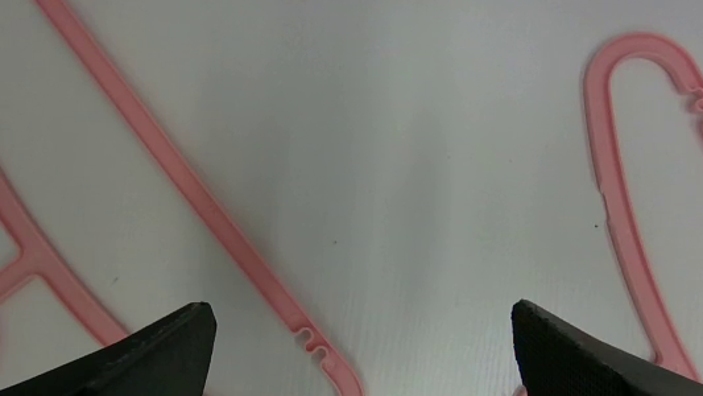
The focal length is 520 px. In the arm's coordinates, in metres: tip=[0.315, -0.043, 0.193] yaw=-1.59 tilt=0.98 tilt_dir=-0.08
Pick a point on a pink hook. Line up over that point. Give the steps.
Pink hook: pixel (38, 260)
Going straight down, the gripper lands at: (337, 310)
Offset right in the picture: about -0.183 m
Offset up in the picture: about 0.031 m
Picture right, in the arm's axes = (cos(yaw), sin(yaw)) = (cos(-1.59), sin(-1.59)) = (-0.019, -1.000)
Picture up, in the arm's axes = (-sin(yaw), cos(yaw)) = (1.000, -0.019)
Move = offset right * picture right + offset up * picture up = -0.183 * (-0.019, -1.000) + 0.031 * (1.000, -0.019) = (0.034, 0.182) m
New position = tip + move = (0.315, -0.043) + (0.034, 0.182) = (0.349, 0.139) m
Distance to move = sqrt(0.034^2 + 0.182^2) = 0.185 m
Lined up already (within 0.02 m)? 0.185 >= 0.02, so no
